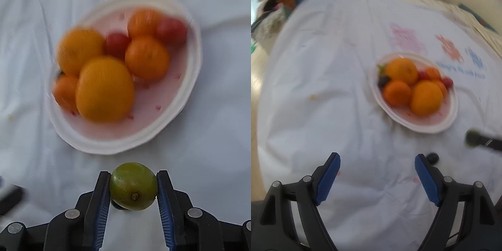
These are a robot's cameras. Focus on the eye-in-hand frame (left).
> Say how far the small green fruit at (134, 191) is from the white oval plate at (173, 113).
Around 7.7 centimetres
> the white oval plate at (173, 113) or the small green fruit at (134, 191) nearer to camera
The small green fruit
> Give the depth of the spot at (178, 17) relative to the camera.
Around 17.3 centimetres
